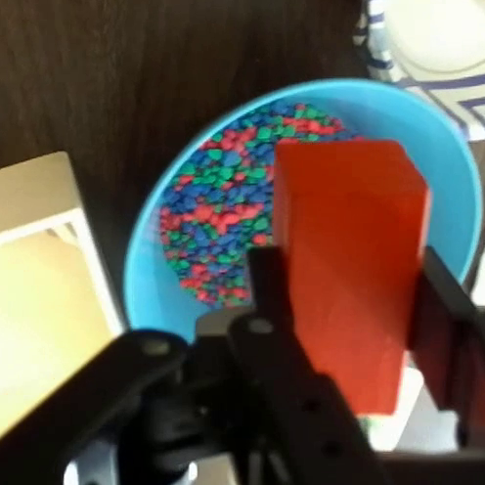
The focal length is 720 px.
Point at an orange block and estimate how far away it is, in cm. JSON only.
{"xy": [352, 200], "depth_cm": 14.8}
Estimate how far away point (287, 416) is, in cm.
9.5
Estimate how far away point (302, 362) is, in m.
0.108
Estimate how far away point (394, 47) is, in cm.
35.8
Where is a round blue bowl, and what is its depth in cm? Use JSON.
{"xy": [382, 112], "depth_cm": 33.8}
